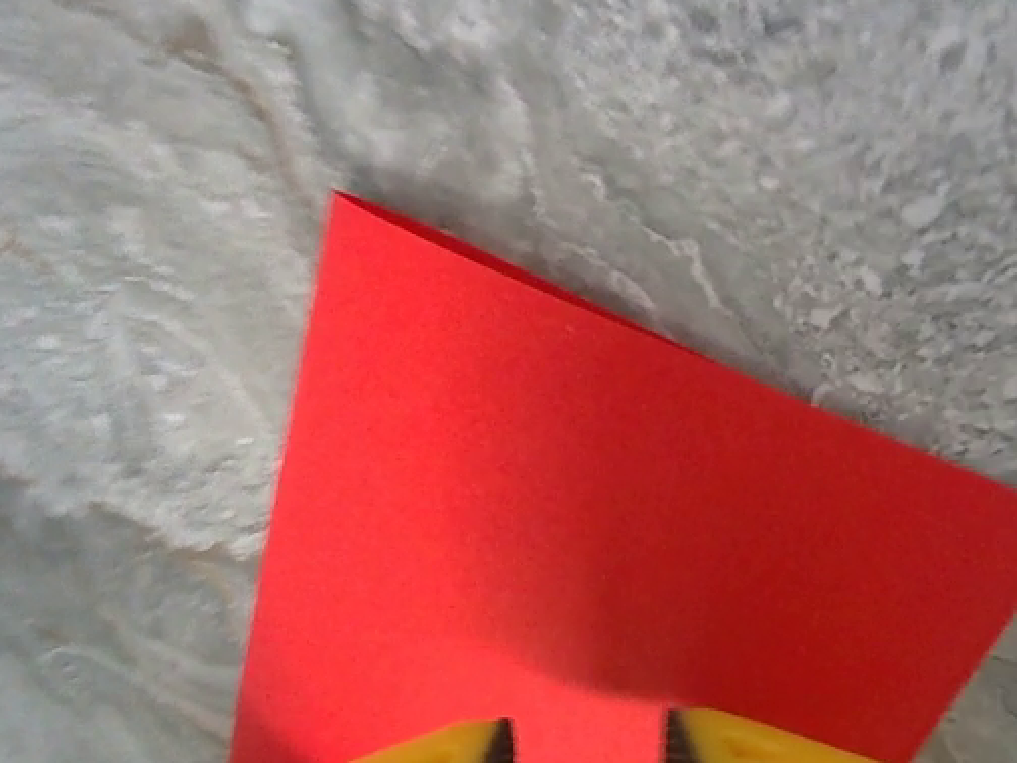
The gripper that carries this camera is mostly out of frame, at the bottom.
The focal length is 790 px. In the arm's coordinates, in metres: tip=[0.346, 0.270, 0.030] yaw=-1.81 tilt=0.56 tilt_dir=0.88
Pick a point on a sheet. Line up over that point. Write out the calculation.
Sheet: at (618, 493)
Where the gripper would land: (631, 705)
Error right in the picture: about -0.002 m
Error up in the picture: about 0.029 m
Picture right, in the arm's axes = (cos(yaw), sin(yaw)) = (cos(-1.81), sin(-1.81)) = (-0.237, -0.972)
Picture up, in the arm's axes = (-sin(yaw), cos(yaw)) = (0.972, -0.237)
Move = error right * picture right + error up * picture up = -0.002 * (-0.237, -0.972) + 0.029 * (0.972, -0.237) = (0.029, -0.005) m
Goal = tip + move = (0.346, 0.270) + (0.029, -0.005) = (0.375, 0.265) m
Distance to move = sqrt(0.029^2 + (-0.005)^2) = 0.029 m
Lined up before the move (within 0.02 m)? 0.029 >= 0.02, so no
